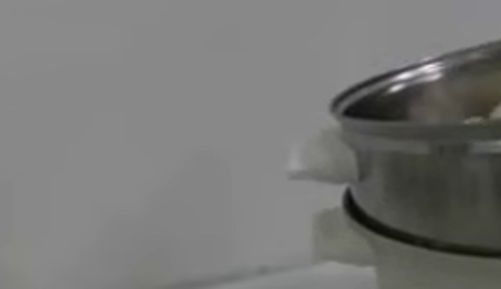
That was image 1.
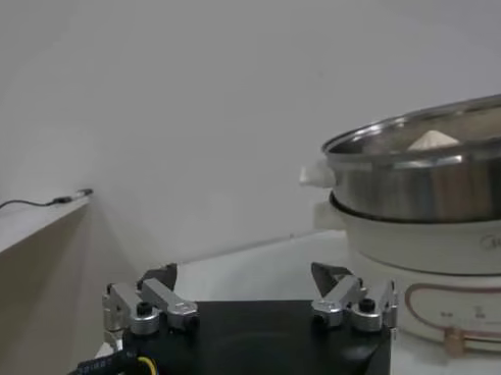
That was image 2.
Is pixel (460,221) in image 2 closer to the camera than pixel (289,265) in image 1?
yes
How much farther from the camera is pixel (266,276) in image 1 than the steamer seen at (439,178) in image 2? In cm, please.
42.8 centimetres
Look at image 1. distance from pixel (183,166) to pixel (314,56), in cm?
18.8 centimetres
